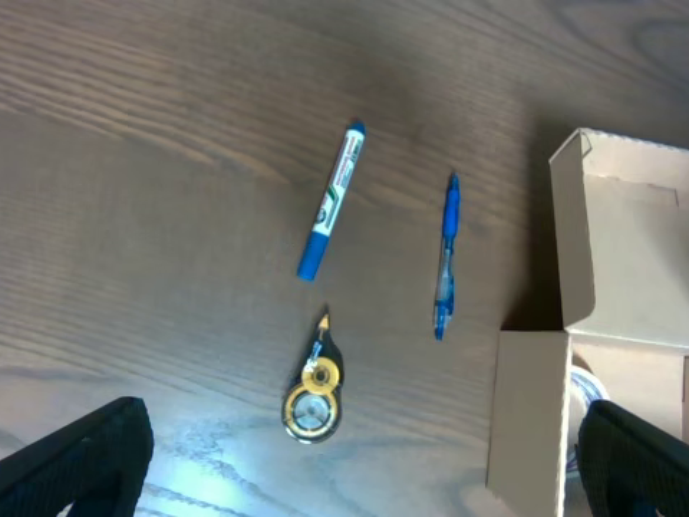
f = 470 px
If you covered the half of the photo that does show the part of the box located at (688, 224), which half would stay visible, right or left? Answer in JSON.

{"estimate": "left"}

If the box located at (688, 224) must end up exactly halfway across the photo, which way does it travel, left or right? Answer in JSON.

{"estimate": "left"}

